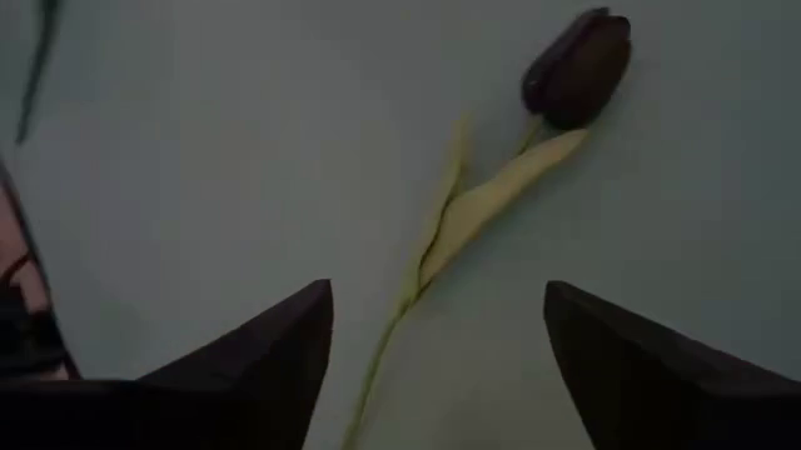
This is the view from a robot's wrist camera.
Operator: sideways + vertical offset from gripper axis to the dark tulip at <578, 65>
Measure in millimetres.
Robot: Right: 56 millimetres; up: 59 millimetres
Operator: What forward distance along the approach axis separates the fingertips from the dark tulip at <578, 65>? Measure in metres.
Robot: 0.071 metres
